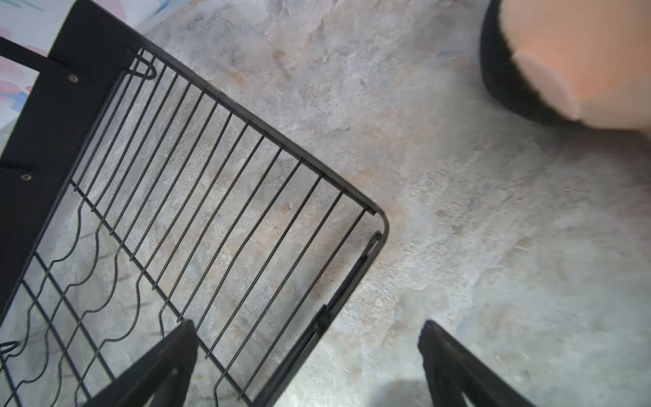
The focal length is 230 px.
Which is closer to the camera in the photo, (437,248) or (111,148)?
(437,248)

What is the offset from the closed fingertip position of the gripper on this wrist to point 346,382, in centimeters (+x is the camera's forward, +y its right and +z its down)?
(6.9, 2.5, 6.9)

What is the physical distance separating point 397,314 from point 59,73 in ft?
1.11

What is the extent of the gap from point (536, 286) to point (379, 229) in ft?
0.31

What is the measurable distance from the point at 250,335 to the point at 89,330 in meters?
0.20

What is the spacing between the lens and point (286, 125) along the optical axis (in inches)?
7.54

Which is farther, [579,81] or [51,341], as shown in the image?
[51,341]

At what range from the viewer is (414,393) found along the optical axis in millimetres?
150

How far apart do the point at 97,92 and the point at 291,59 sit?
0.20m

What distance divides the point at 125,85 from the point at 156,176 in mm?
110

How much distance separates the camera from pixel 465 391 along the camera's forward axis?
2.75 inches

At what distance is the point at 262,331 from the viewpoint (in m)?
0.18

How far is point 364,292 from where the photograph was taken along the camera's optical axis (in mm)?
164

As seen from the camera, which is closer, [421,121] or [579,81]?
[579,81]

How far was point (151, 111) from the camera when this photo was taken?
0.777 ft

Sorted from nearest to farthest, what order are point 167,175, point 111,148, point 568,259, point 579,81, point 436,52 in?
point 579,81
point 568,259
point 436,52
point 167,175
point 111,148

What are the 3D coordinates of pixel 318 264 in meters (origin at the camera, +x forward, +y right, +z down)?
(0.174, 0.006, 0.043)

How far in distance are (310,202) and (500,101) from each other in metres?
0.13

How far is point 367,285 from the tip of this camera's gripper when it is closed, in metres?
0.08

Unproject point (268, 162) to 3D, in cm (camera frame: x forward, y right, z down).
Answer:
(19.3, -3.6, -3.2)

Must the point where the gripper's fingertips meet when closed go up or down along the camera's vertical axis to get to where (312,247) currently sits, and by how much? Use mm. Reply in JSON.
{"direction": "up", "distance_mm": 19}

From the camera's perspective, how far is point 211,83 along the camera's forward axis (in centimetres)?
21.8

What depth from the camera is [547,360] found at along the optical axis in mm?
131

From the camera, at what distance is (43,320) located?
266 millimetres

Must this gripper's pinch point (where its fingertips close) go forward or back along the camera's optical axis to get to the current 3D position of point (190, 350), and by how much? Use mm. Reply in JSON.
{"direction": "back", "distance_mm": 20}

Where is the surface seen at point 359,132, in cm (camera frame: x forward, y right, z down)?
(17.3, 3.7, -5.1)

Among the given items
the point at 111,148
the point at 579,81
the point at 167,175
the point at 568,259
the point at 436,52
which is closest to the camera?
the point at 579,81
